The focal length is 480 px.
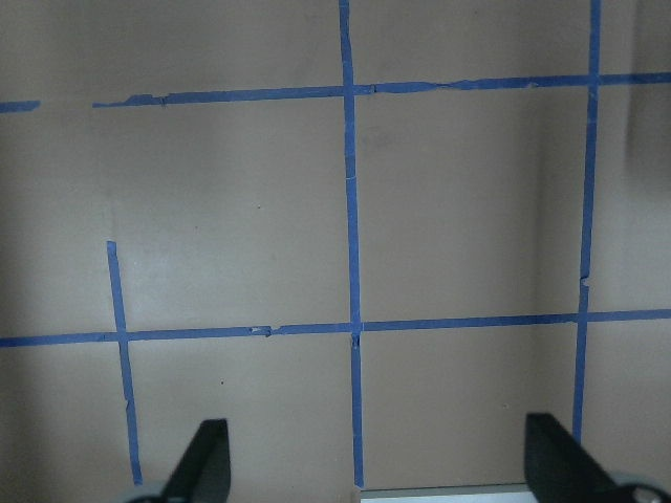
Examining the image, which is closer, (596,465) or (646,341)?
(596,465)

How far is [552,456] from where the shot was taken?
12.8 cm

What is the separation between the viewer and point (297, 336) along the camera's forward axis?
51.2 cm

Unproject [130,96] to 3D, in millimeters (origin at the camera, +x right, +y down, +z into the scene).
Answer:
(-205, -147, 470)

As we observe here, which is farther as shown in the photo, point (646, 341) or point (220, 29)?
point (646, 341)

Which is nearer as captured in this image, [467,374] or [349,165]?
[349,165]

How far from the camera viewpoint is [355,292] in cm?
50.4

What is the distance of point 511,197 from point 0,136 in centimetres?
51.1

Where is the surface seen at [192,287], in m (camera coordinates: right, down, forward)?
(-0.154, 0.041, 0.502)

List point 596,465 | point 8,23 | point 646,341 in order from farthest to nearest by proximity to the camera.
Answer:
point 646,341 > point 8,23 > point 596,465

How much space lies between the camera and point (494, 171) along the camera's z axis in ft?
1.59

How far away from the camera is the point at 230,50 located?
46.4 centimetres

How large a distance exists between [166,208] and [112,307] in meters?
0.12

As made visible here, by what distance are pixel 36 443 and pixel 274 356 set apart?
283mm

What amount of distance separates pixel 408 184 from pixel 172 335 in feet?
0.96

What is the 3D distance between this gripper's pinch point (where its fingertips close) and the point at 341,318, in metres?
0.35

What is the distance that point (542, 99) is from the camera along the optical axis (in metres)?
0.47

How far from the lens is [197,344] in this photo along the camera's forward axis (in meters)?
0.51

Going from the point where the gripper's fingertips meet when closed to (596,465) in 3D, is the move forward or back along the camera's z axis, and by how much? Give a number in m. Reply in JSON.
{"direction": "back", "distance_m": 0.044}

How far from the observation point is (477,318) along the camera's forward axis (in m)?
0.51

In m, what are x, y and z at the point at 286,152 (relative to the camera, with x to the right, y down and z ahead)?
(-0.054, -0.095, 0.480)

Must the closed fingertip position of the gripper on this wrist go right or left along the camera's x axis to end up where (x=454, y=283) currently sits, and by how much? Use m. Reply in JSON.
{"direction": "right", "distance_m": 0.106}

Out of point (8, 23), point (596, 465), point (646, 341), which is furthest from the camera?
point (646, 341)

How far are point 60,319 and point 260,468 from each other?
0.880 feet

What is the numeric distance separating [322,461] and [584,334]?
1.032 feet

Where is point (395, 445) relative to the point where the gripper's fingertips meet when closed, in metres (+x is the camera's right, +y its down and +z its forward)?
(0.049, 0.158, 0.374)

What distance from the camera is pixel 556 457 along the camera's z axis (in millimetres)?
125
